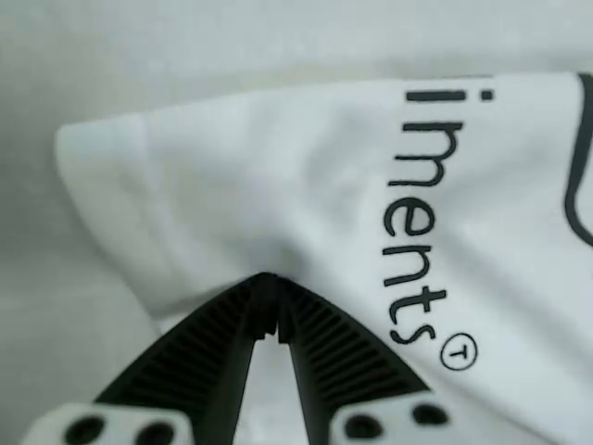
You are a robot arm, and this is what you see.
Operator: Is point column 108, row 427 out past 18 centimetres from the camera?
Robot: No.
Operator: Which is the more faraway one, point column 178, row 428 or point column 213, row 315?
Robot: Point column 213, row 315.
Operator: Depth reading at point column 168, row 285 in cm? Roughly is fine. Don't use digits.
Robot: Fifteen centimetres.
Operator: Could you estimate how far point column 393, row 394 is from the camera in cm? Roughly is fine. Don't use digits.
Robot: Ten centimetres.
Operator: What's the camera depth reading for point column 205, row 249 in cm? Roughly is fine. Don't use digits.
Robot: Fourteen centimetres.
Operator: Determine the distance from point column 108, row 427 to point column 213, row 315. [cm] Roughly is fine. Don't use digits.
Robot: Five centimetres.
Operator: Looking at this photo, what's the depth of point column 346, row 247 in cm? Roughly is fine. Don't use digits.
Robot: Fifteen centimetres.
